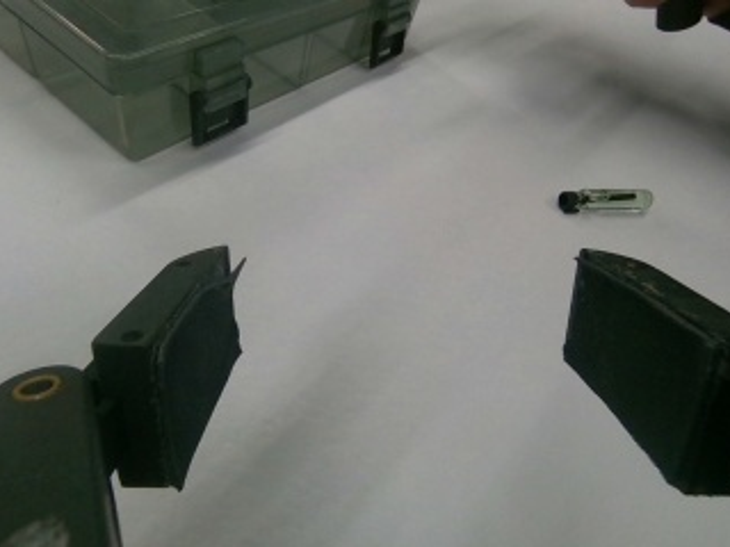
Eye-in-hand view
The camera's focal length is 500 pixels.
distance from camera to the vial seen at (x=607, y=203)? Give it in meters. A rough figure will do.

Around 0.24 meters.

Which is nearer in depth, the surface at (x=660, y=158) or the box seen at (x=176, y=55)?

The box seen at (x=176, y=55).

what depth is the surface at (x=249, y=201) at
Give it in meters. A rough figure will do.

Looks like 0.19 meters.

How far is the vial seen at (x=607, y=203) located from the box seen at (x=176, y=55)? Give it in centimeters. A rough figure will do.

approx 20 centimeters

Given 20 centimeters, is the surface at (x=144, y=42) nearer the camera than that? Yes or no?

Yes

